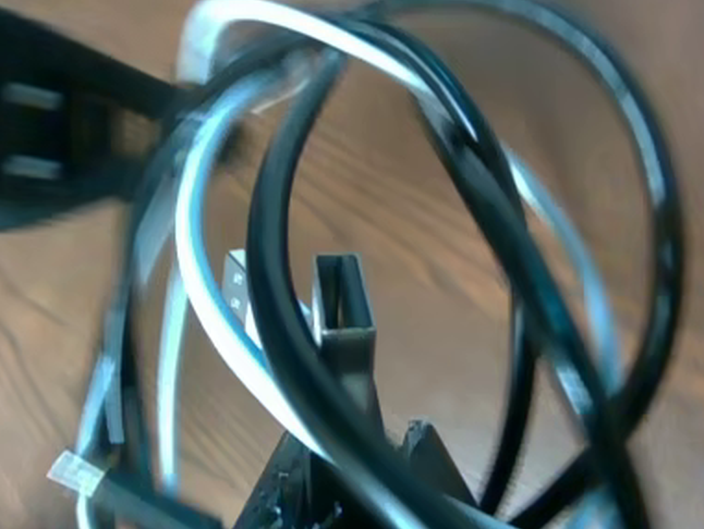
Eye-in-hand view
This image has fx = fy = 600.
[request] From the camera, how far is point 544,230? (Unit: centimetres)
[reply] Around 33.6cm.
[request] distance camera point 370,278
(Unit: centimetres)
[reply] Around 38.9cm.
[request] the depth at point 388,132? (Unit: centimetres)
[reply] Around 41.8cm.
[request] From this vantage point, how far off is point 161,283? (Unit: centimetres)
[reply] Around 50.5cm.
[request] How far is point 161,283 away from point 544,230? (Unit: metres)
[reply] Around 0.319m.
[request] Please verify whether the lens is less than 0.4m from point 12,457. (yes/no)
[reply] No.
